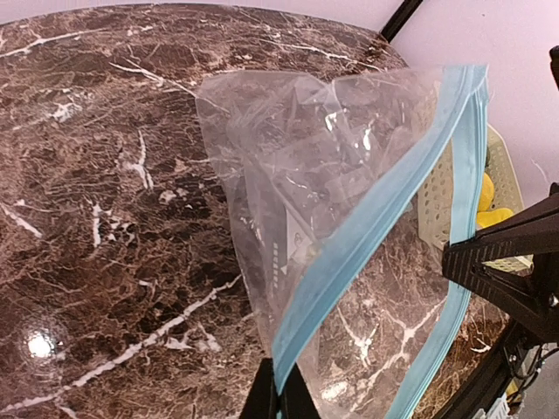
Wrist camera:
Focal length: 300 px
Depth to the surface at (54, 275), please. Approx. 19.5 cm
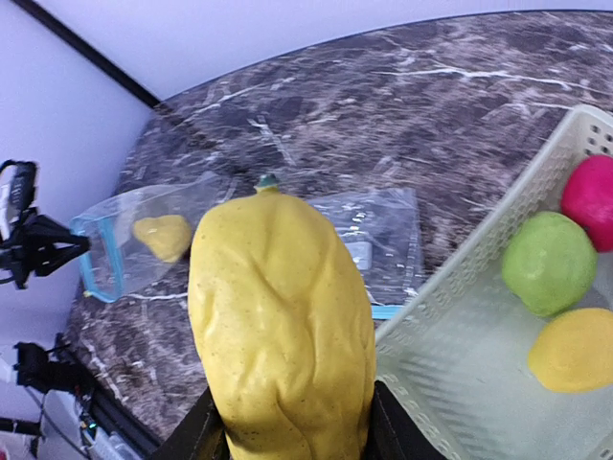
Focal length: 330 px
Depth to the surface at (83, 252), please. Approx. 35.0 cm
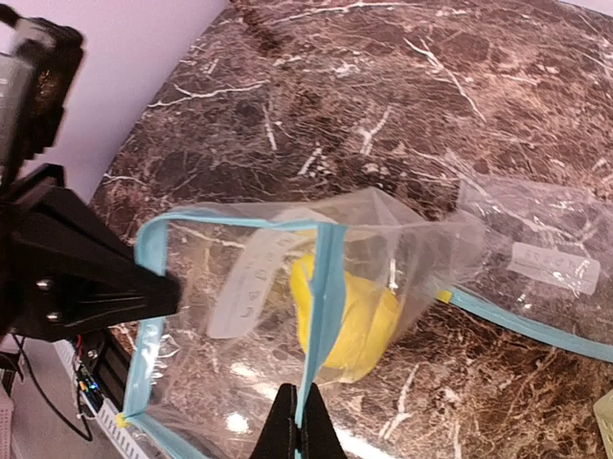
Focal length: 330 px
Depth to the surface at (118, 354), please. Approx. 37.9 cm
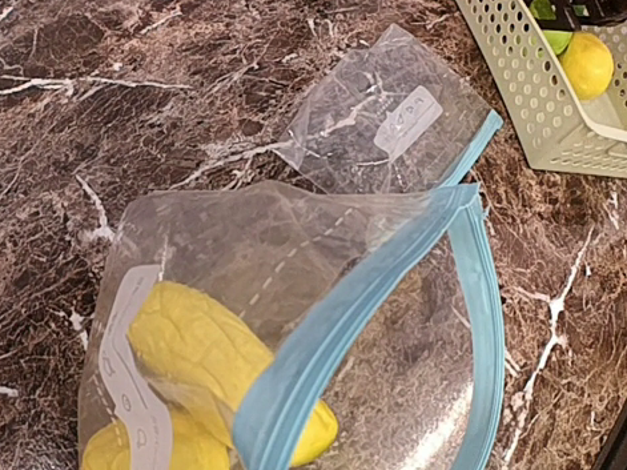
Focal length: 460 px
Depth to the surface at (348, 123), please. Approx. 33.7 cm
